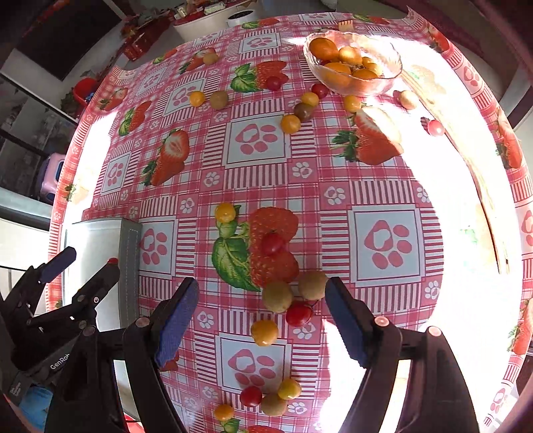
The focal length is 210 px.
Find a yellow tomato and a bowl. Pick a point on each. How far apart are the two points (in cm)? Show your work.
Yellow tomato: at (225, 212), depth: about 19.6 cm
Bowl: at (341, 83), depth: about 16.9 cm
Difference across the image: about 18.7 cm
Depth difference = 19.6 - 16.9 = 2.7 cm
Total distance = sqrt(difference across the image^2 + depth difference^2) = sqrt(18.7^2 + 2.7^2) = 18.9 cm
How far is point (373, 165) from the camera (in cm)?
17.6
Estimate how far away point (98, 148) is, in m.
0.324
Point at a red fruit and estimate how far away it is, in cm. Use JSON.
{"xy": [319, 89], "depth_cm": 19.2}
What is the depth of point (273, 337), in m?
0.155
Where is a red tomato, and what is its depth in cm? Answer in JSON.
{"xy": [250, 397], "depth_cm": 14.6}
